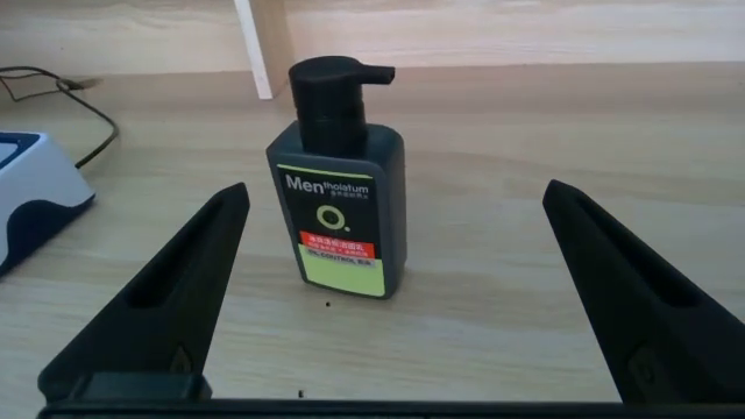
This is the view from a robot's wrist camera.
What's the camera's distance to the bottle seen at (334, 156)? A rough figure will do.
18 centimeters

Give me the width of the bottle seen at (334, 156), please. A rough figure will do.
7 centimeters

